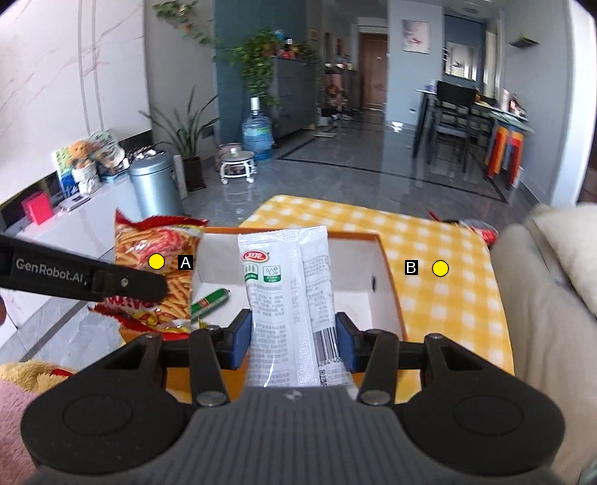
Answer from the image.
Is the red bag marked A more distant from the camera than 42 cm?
no
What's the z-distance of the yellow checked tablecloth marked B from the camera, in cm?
49.6 cm
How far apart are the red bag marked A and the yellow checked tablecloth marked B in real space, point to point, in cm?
49.8 cm
